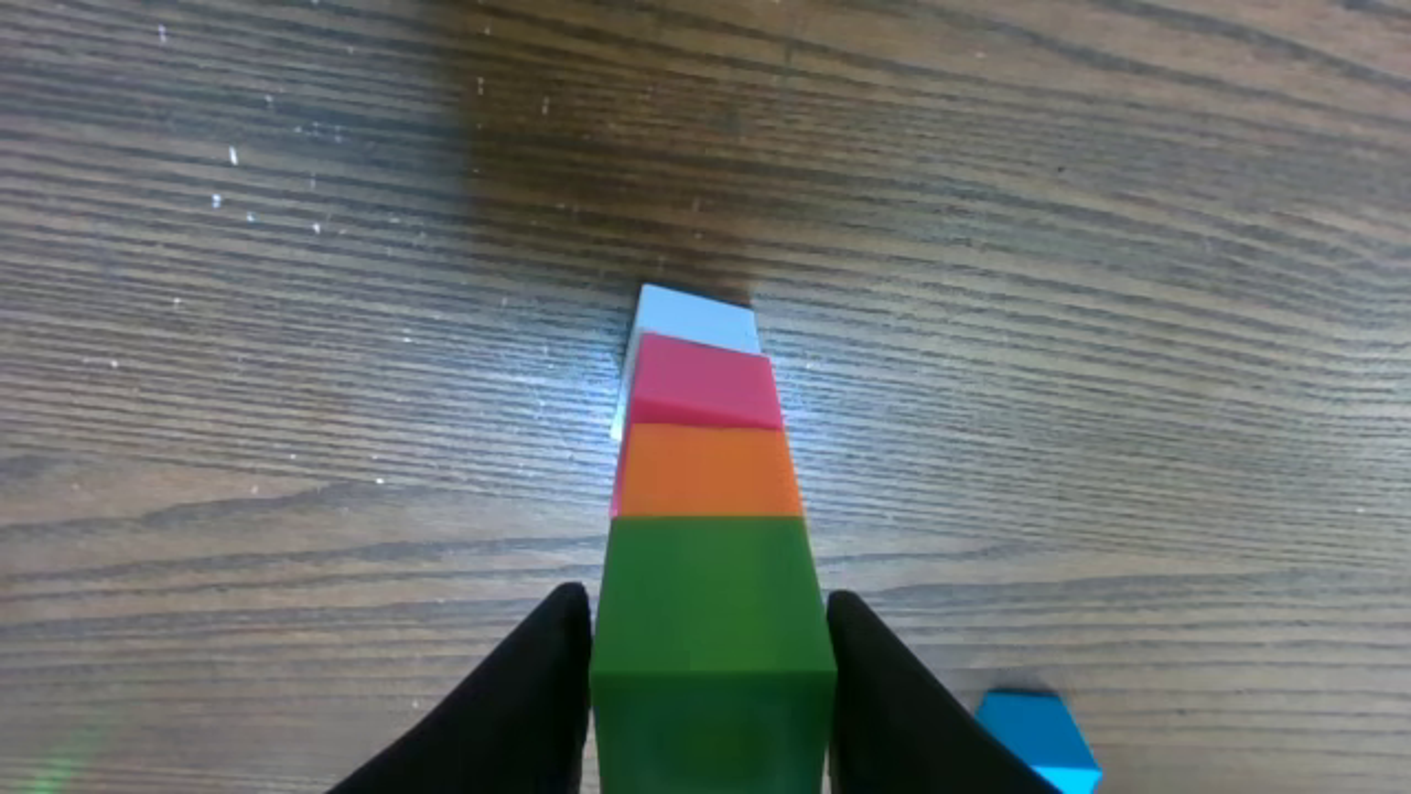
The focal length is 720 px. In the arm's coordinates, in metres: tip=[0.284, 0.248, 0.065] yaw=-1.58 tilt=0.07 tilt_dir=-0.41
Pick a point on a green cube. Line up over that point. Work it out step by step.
Green cube: pixel (706, 578)
Where the gripper would land: (704, 626)
Gap right in the image ≈ 0.000 m
Gap up in the image ≈ 0.012 m
Image right, in the arm's axes = (cos(yaw), sin(yaw)) = (cos(-1.58), sin(-1.58)) = (-0.009, -1.000)
Image up, in the arm's axes = (-sin(yaw), cos(yaw)) = (1.000, -0.009)
Move = gap right × image right + gap up × image up = 0.000 × (-0.009, -1.000) + 0.012 × (1.000, -0.009) = (0.012, 0.000) m
Goal = tip + move = (0.284, 0.248) + (0.012, 0.000) = (0.296, 0.248) m
Length of the move = √(0.012² + 0.000²) = 0.012 m
Lined up before moving (within 0.02 m)? 0.012 < 0.02, so yes
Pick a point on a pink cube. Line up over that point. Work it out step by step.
Pink cube: pixel (704, 387)
Where the gripper would land: (704, 626)
Gap right in the image ≈ 0.000 m
Gap up in the image ≈ 0.019 m
Image right, in the arm's axes = (cos(yaw), sin(yaw)) = (cos(-1.58), sin(-1.58)) = (-0.009, -1.000)
Image up, in the arm's axes = (-sin(yaw), cos(yaw)) = (1.000, -0.009)
Move = gap right × image right + gap up × image up = 0.000 × (-0.009, -1.000) + 0.019 × (1.000, -0.009) = (0.019, 0.000) m
Goal = tip + move = (0.284, 0.248) + (0.019, 0.000) = (0.303, 0.248) m
Length of the move = √(0.019² + 0.000²) = 0.019 m
Lined up before moving (within 0.02 m)? 0.019 < 0.02, so yes
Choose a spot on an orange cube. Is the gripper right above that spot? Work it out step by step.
Orange cube: pixel (706, 468)
Where the gripper would land: (704, 626)
Gap right in the image ≈ 0.000 m
Gap up in the image ≈ 0.015 m
Image right, in the arm's axes = (cos(yaw), sin(yaw)) = (cos(-1.58), sin(-1.58)) = (-0.009, -1.000)
Image up, in the arm's axes = (-sin(yaw), cos(yaw)) = (1.000, -0.009)
Move = gap right × image right + gap up × image up = 0.000 × (-0.009, -1.000) + 0.015 × (1.000, -0.009) = (0.015, 0.000) m
Goal = tip + move = (0.284, 0.248) + (0.015, 0.000) = (0.299, 0.248) m
Length of the move = √(0.015² + 0.000²) = 0.015 m
Lined up (within 0.02 m)? 0.015 < 0.02, so yes
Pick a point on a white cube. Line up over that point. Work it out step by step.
White cube: pixel (695, 316)
Where the gripper would land: (704, 626)
Gap right in the image ≈ -0.002 m
Gap up in the image ≈ 0.022 m
Image right, in the arm's axes = (cos(yaw), sin(yaw)) = (cos(-1.58), sin(-1.58)) = (-0.009, -1.000)
Image up, in the arm's axes = (-sin(yaw), cos(yaw)) = (1.000, -0.009)
Move = gap right × image right + gap up × image up = -0.002 × (-0.009, -1.000) + 0.022 × (1.000, -0.009) = (0.022, 0.002) m
Goal = tip + move = (0.284, 0.248) + (0.022, 0.002) = (0.306, 0.250) m
Length of the move = √(0.022² + 0.002²) = 0.022 m
Lined up before moving (within 0.02 m)? 0.022 ≥ 0.02, so no
